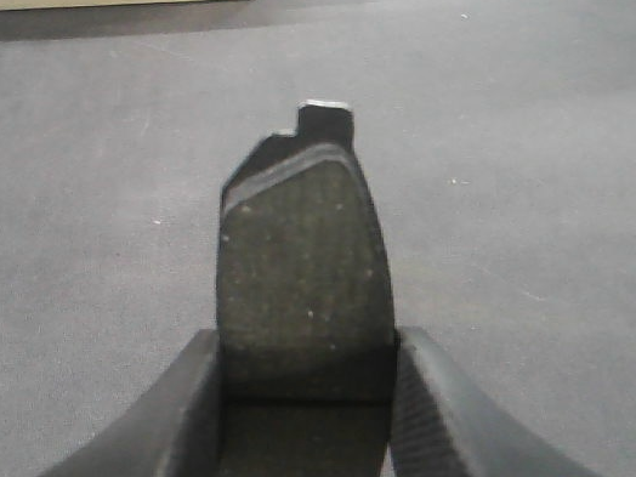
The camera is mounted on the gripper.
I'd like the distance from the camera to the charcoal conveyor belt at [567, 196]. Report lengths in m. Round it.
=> 0.56
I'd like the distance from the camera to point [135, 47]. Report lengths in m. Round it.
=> 0.83
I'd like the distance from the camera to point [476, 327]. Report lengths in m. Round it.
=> 0.44
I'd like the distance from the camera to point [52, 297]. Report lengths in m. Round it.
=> 0.47
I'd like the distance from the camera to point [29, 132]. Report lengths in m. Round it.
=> 0.66
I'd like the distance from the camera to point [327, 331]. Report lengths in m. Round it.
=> 0.12
